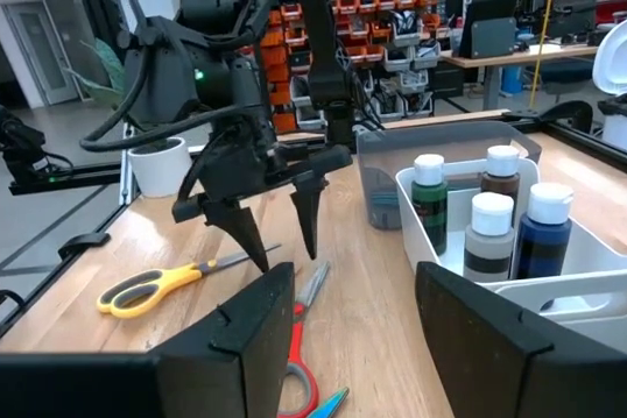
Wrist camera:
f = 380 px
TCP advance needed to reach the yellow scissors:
21.9 centimeters
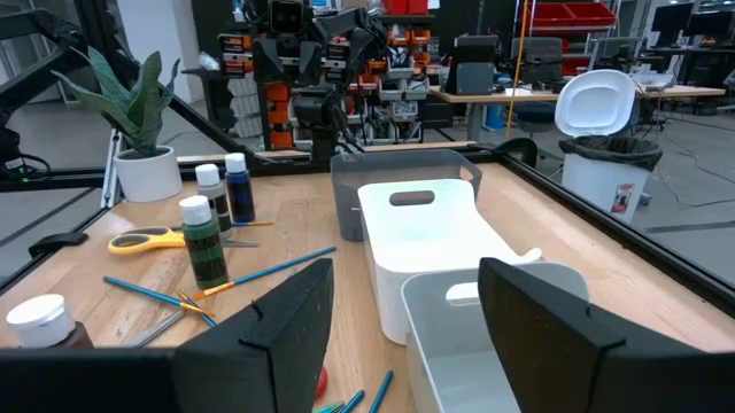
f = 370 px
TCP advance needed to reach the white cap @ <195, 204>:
24.6 centimeters
